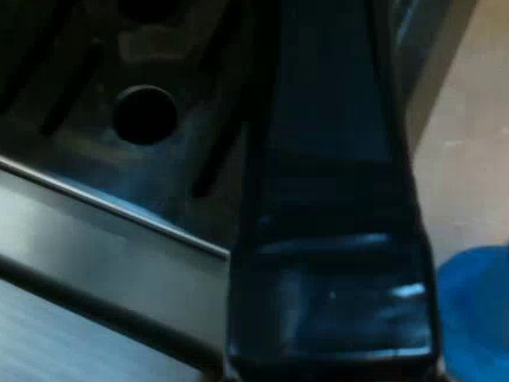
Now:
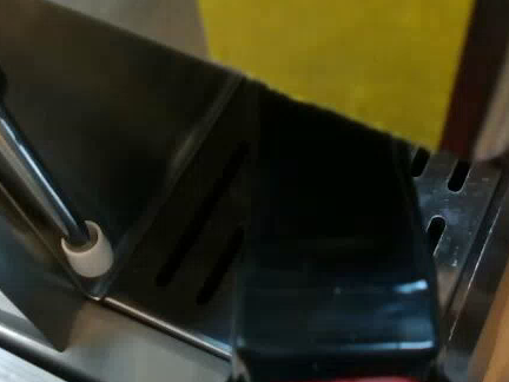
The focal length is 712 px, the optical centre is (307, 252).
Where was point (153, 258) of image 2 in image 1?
out of view
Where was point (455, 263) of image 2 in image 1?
hidden
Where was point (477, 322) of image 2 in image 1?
hidden
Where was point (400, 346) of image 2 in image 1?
moved
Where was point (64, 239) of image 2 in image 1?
out of view
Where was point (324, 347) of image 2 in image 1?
moved
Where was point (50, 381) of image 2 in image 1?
out of view
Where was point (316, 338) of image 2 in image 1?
moved
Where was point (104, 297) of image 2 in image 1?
out of view
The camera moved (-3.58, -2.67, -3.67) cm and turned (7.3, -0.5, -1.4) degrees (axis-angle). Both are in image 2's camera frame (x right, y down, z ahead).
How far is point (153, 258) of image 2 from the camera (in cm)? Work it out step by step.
Same point in image 1: out of view, so can't triangulate
Depth ≈ 25.5 cm
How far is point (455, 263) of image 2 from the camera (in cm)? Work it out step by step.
Same point in image 1: hidden, so can't triangulate
Depth ≈ 25.6 cm
